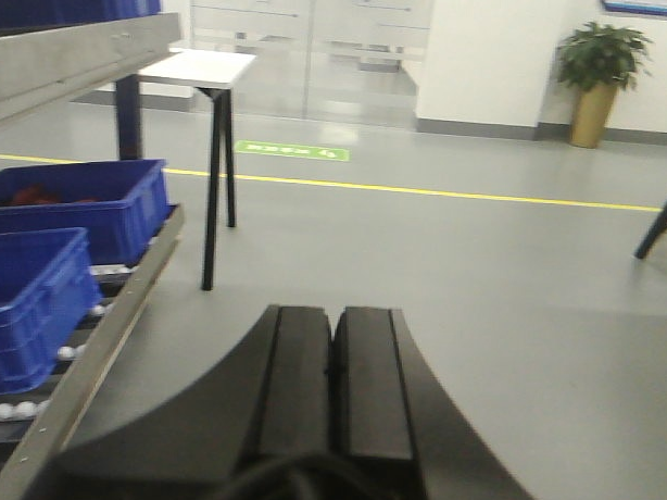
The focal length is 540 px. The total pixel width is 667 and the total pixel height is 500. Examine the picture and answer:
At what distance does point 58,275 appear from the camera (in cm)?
97.0

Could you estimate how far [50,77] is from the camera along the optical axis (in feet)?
2.44

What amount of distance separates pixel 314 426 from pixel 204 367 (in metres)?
1.54

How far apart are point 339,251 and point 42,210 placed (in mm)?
1270

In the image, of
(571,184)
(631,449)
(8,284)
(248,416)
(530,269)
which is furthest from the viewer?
(571,184)

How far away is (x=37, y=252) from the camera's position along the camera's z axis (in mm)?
1086

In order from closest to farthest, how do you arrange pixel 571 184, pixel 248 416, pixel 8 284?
pixel 248 416 < pixel 8 284 < pixel 571 184

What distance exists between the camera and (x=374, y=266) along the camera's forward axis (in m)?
2.17

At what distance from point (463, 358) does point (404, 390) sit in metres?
1.67

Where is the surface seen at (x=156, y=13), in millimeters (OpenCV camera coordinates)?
(-440, -591, 1318)

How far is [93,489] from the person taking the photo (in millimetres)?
56

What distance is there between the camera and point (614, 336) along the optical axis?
1.88m

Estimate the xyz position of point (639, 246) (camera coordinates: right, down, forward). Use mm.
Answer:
(1454, -20, 2606)

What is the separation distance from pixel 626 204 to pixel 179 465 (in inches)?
138.79

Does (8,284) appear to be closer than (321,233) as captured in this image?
Yes

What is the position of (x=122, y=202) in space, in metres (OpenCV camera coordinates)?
(-0.489, -0.110, 1.235)

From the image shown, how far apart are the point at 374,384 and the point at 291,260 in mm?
2070

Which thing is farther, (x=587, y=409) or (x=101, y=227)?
(x=587, y=409)

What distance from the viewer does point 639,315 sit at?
2.03 metres

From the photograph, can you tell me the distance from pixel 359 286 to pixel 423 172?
5.120ft

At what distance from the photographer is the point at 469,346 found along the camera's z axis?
1.75m

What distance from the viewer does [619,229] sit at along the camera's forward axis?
2.77 meters

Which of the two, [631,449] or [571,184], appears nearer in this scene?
[631,449]
